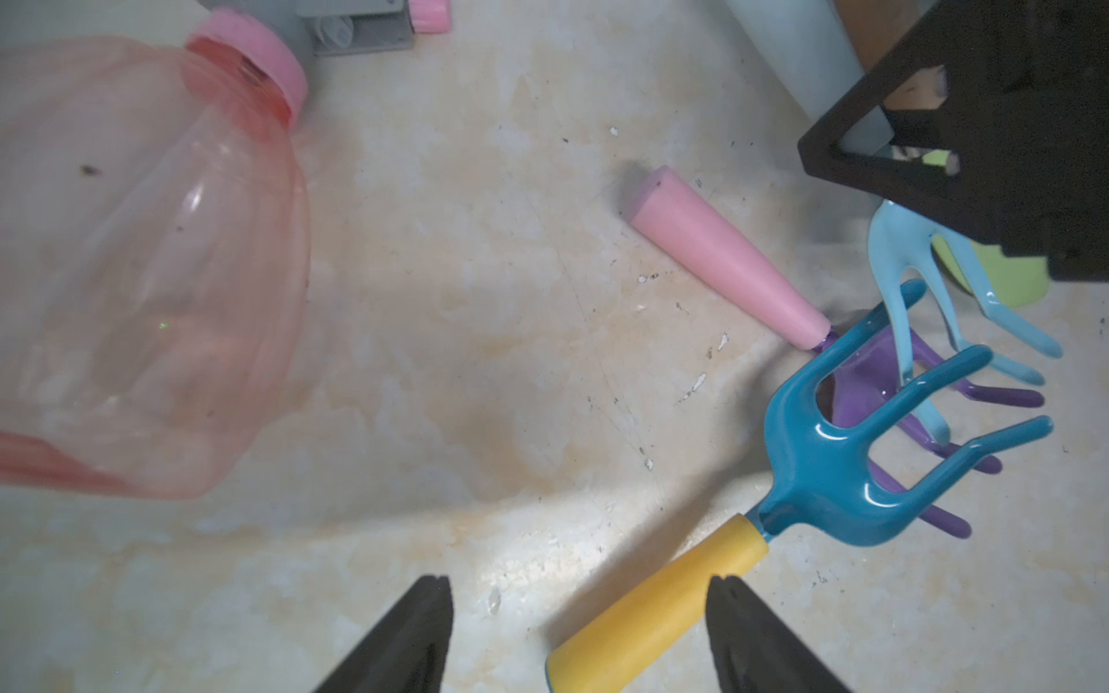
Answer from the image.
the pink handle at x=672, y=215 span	10.5 centimetres
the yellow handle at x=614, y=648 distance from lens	14.8 centimetres
